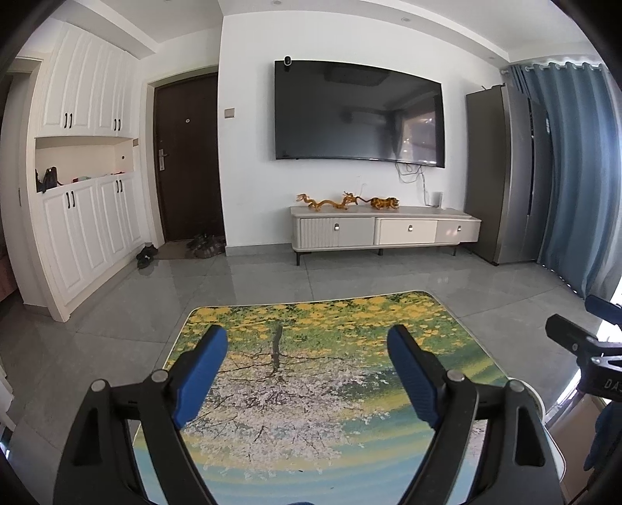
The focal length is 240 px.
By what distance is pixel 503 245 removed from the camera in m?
1.65

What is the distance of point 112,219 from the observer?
1.65 metres

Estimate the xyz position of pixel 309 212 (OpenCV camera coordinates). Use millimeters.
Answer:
(10, -368, 1753)

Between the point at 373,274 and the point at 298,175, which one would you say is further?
the point at 298,175

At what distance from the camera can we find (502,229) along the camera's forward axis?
161.3 centimetres

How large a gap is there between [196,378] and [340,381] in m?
0.31

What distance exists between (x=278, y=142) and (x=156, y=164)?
1.60 meters

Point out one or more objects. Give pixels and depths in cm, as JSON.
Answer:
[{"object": "table", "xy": [272, 458], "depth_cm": 21.2}]

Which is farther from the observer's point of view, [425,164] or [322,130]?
[425,164]

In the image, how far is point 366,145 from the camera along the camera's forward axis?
5.800 feet

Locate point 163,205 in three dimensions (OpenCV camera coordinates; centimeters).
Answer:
(-169.2, -66.3, 237.9)

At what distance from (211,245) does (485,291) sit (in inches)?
90.85

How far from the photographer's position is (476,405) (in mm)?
52

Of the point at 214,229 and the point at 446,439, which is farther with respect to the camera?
the point at 214,229

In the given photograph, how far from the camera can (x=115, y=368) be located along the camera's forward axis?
2.576 ft

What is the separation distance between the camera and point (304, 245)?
1.79 m

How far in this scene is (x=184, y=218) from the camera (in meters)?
2.45

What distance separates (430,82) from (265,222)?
81.61 inches
